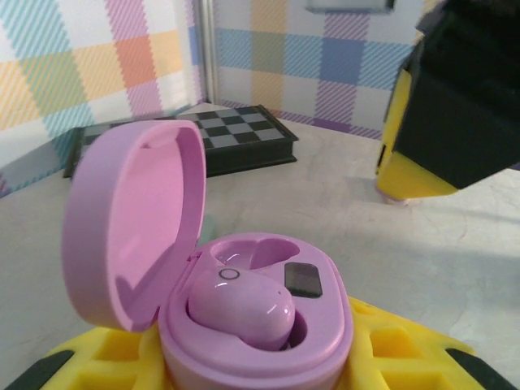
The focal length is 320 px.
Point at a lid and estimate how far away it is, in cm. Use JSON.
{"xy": [133, 227], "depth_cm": 7.2}
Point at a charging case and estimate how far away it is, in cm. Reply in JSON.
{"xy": [251, 348], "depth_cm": 5.3}
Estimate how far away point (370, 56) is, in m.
0.638
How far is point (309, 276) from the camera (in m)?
0.076
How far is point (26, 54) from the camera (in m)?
0.473
